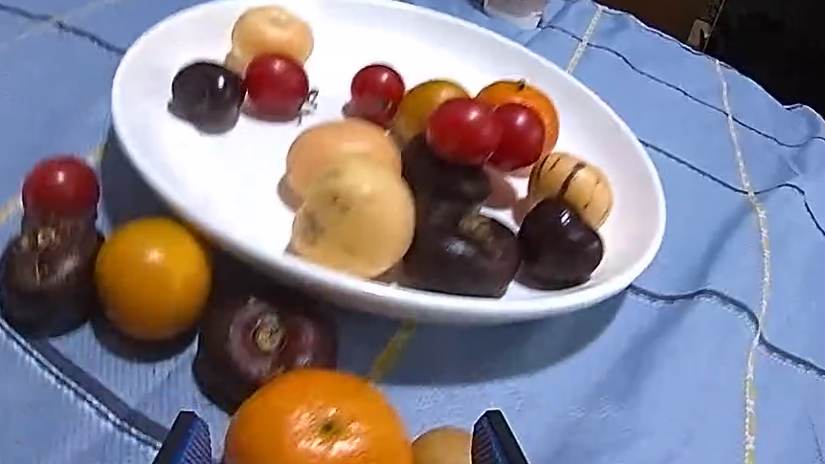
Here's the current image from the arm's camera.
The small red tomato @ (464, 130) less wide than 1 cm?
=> no
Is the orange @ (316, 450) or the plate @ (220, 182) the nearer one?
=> the orange
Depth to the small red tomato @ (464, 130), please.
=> 21.7 cm
